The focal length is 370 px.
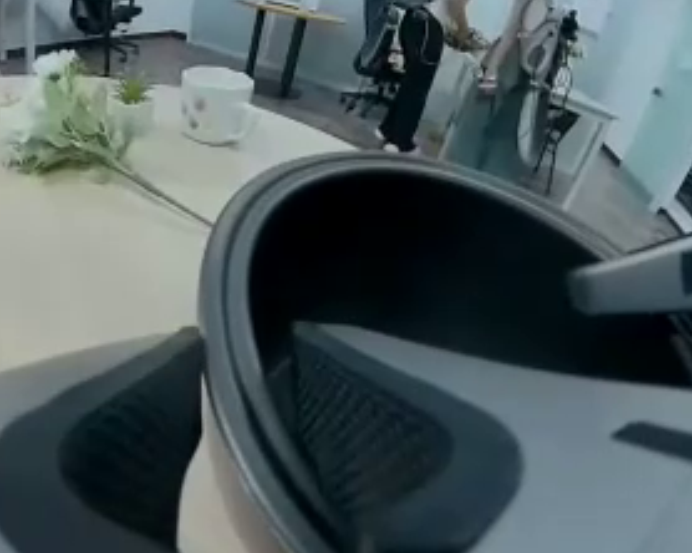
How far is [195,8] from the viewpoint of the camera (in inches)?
123.98

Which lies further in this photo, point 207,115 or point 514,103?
point 514,103

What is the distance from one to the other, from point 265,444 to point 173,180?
0.343 m

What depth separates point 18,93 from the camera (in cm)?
38.6

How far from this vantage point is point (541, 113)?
183.1cm

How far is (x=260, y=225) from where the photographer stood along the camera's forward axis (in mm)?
137

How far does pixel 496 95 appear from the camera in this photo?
1.845m

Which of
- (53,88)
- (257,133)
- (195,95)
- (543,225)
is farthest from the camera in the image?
(257,133)

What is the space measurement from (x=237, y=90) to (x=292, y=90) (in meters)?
2.881

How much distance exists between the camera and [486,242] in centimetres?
21.1

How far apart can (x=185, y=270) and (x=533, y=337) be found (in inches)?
9.66

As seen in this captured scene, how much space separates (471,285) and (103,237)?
0.921 ft

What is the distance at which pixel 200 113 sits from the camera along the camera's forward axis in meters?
0.412

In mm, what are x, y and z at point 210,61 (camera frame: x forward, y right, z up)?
(3018, -1254, 2041)

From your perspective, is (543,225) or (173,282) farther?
(173,282)

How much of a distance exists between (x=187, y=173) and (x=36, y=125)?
175mm

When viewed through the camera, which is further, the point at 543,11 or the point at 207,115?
the point at 543,11

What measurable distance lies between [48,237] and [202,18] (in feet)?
13.854

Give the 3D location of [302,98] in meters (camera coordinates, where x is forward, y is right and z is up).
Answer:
(2.882, -0.317, 1.463)

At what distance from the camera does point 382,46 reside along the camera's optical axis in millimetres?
2576

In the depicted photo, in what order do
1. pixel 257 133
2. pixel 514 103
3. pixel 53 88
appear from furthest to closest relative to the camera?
pixel 514 103
pixel 257 133
pixel 53 88

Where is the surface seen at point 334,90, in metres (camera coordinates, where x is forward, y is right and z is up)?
(3.293, -0.044, 1.729)

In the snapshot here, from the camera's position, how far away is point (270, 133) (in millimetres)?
520
